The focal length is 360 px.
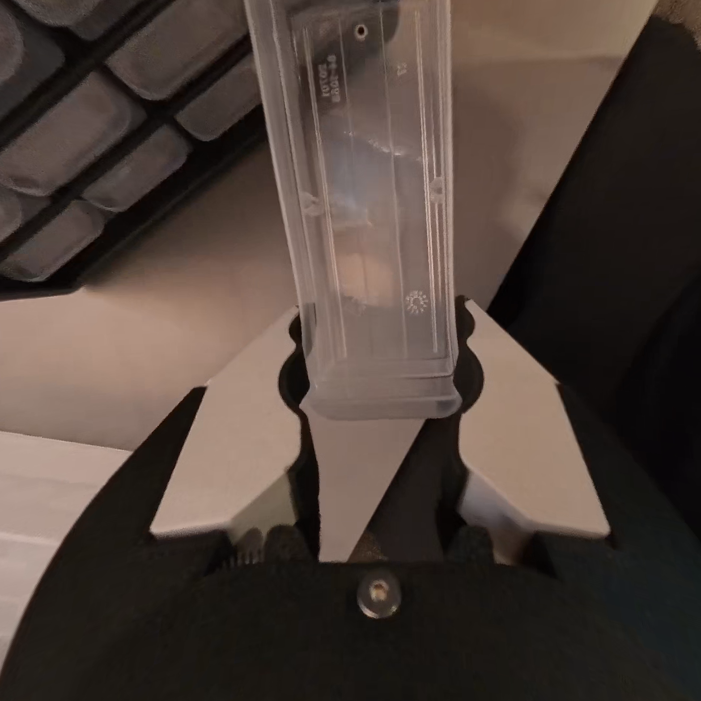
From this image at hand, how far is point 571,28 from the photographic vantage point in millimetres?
209

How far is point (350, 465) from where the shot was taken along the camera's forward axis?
28.4cm

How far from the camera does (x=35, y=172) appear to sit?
0.487 ft

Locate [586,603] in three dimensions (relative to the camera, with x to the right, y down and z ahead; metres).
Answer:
(0.032, 0.034, 0.046)

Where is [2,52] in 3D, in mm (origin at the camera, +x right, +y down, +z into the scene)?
(-91, -78, 101)

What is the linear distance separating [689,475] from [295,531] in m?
0.279

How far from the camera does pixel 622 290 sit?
0.249m

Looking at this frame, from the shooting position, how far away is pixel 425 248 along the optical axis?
14.2 cm

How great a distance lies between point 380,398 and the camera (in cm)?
13.5

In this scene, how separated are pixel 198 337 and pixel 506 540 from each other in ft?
0.804

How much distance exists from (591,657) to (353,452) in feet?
0.803

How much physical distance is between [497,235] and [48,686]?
26.6 cm

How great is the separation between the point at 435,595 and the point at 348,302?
0.119 metres

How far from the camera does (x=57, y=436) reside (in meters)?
0.285

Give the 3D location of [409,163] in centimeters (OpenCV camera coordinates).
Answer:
(2.3, -7.1, 13.3)

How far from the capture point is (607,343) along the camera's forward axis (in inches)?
10.12

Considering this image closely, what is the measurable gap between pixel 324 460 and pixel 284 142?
223 millimetres

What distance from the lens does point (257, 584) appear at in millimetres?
52
